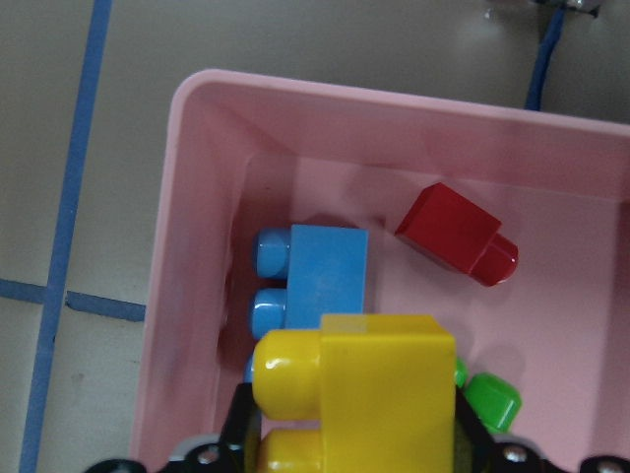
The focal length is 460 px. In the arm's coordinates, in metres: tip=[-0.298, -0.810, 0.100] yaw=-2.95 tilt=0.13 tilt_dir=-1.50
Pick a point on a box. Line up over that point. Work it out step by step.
Box: pixel (268, 152)
Going straight down, the gripper lands at: (353, 402)
Error right in the picture ≈ -0.038 m
Error up in the picture ≈ 0.108 m
Picture right, in the arm's axes = (cos(yaw), sin(yaw)) = (cos(-2.95), sin(-2.95)) = (-0.982, -0.190)
Picture up, in the arm's axes = (-sin(yaw), cos(yaw)) = (0.190, -0.982)
Move = error right × picture right + error up × picture up = -0.038 × (-0.982, -0.190) + 0.108 × (0.190, -0.982) = (0.058, -0.099) m
Goal = tip + move = (-0.298, -0.810) + (0.058, -0.099) = (-0.240, -0.909) m
Length of the move = √(0.058² + (-0.099)²) = 0.115 m
Lined up before moving (within 0.02 m)? 0.115 ≥ 0.02, so no
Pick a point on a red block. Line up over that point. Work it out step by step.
Red block: pixel (445, 226)
Going straight down, the gripper lands at: (353, 402)
Error right in the picture ≈ 0.052 m
Error up in the picture ≈ 0.064 m
Picture right, in the arm's axes = (cos(yaw), sin(yaw)) = (cos(-2.95), sin(-2.95)) = (-0.982, -0.190)
Picture up, in the arm's axes = (-sin(yaw), cos(yaw)) = (0.190, -0.982)
Move = error right × picture right + error up × picture up = 0.052 × (-0.982, -0.190) + 0.064 × (0.190, -0.982) = (-0.039, -0.073) m
Goal = tip + move = (-0.298, -0.810) + (-0.039, -0.073) = (-0.337, -0.883) m
Length of the move = √((-0.039)² + (-0.073)²) = 0.083 m
Lined up before moving (within 0.02 m)? 0.083 ≥ 0.02, so no
